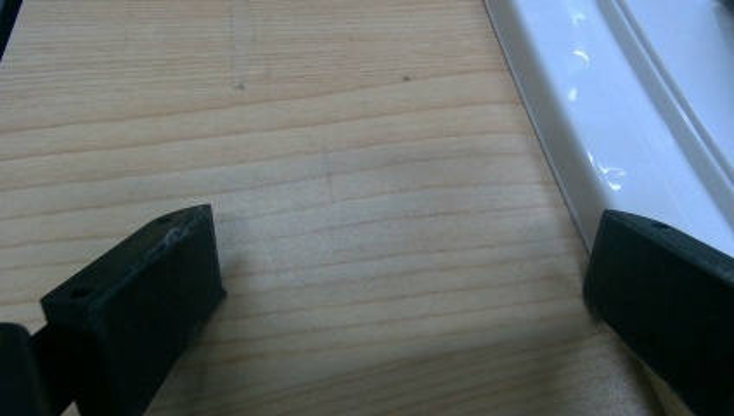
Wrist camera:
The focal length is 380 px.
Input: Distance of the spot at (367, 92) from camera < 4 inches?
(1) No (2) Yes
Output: (1) No
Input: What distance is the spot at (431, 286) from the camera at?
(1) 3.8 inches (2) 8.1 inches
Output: (1) 3.8 inches
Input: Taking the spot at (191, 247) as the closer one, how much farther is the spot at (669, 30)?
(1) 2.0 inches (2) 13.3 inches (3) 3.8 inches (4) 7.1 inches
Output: (1) 2.0 inches
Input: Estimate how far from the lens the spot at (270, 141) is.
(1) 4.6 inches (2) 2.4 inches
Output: (1) 4.6 inches
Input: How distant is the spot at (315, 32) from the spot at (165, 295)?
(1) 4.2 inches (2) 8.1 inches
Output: (1) 4.2 inches
